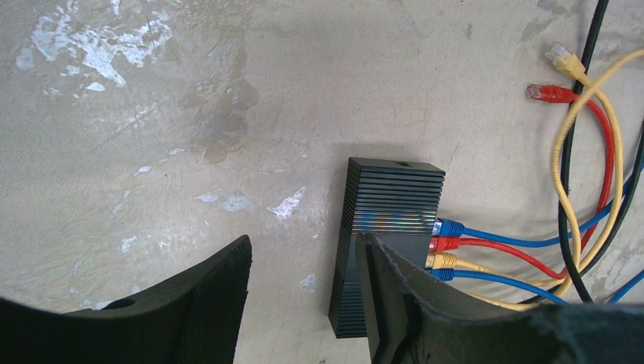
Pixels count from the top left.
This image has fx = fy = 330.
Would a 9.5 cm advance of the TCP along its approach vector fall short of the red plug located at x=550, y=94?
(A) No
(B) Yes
B
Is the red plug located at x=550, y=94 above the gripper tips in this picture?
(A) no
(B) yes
B
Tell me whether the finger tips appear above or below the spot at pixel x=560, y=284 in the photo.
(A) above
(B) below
A
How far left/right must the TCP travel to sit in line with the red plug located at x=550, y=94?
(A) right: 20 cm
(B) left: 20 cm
A
